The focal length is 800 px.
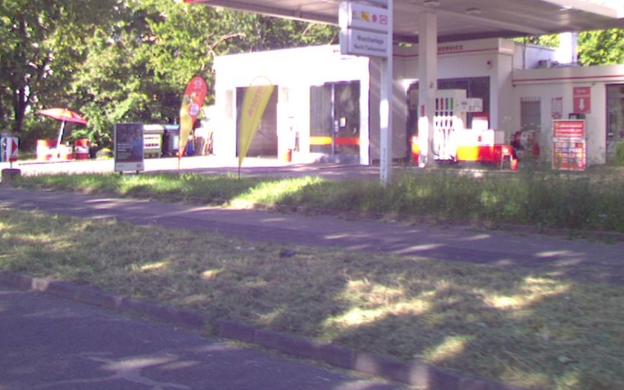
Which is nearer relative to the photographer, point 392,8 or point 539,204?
point 539,204

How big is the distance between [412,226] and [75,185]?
1025 cm

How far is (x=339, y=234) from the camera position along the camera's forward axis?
1117 centimetres

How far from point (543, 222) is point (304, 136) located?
66.4 ft

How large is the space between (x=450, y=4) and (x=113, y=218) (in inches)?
573

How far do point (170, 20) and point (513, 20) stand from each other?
59.0ft

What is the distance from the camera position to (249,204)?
1488cm

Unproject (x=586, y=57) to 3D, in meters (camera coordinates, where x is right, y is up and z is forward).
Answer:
(10.50, 5.20, 30.82)

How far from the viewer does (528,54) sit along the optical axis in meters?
28.9

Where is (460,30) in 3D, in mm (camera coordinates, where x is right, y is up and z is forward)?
(5554, 5996, 29767)

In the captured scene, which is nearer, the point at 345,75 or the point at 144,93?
the point at 345,75

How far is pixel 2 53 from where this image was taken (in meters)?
33.7

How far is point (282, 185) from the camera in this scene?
15.9 metres

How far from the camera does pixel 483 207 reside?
12382 millimetres

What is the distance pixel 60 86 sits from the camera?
3495 centimetres

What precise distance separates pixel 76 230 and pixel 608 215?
289 inches

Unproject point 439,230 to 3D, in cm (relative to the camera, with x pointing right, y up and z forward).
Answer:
(176, -45, 1132)

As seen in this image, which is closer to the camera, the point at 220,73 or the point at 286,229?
the point at 286,229

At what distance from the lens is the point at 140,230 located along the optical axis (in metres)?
10.9

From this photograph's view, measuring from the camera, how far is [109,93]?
114 ft

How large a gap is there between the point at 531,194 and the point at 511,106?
16.5 meters

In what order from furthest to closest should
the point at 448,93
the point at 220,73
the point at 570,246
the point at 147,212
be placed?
the point at 220,73
the point at 448,93
the point at 147,212
the point at 570,246

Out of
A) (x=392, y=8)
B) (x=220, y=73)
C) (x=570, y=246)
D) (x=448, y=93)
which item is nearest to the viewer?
(x=570, y=246)
